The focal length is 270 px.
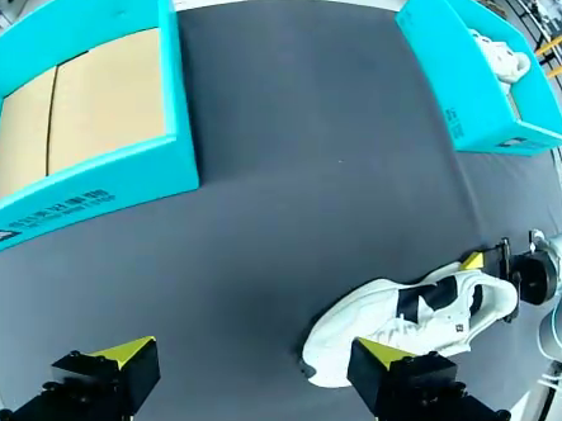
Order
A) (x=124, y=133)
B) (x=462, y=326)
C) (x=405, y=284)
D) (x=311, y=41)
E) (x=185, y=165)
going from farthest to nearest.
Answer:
1. (x=311, y=41)
2. (x=405, y=284)
3. (x=124, y=133)
4. (x=462, y=326)
5. (x=185, y=165)

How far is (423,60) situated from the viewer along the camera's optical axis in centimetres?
37.8

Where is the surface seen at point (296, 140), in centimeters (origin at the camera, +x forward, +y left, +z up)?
(32.7, -2.0, 8.8)

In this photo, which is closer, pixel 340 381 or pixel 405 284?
pixel 340 381

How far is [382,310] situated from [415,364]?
219mm

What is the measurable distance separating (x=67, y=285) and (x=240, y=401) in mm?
269

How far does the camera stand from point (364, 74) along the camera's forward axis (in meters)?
0.363

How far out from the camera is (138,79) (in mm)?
304

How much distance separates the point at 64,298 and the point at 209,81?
1.138 feet

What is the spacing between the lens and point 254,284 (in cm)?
29.4

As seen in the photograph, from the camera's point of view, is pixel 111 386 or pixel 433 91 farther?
pixel 433 91

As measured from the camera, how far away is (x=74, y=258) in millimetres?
260

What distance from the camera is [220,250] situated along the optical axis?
0.293 meters

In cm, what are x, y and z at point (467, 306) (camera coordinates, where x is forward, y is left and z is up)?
(23.9, -21.8, -10.0)

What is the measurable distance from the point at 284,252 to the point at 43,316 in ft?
1.136

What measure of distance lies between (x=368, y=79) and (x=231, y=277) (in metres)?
0.345

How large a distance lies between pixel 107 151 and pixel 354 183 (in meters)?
0.317

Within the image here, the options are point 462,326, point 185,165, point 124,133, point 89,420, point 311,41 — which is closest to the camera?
point 89,420

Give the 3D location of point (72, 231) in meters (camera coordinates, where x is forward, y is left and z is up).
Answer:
(0.264, 0.262, -0.019)

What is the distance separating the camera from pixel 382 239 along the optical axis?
0.329 metres

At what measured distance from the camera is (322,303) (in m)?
0.304

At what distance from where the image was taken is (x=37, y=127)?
26.5cm
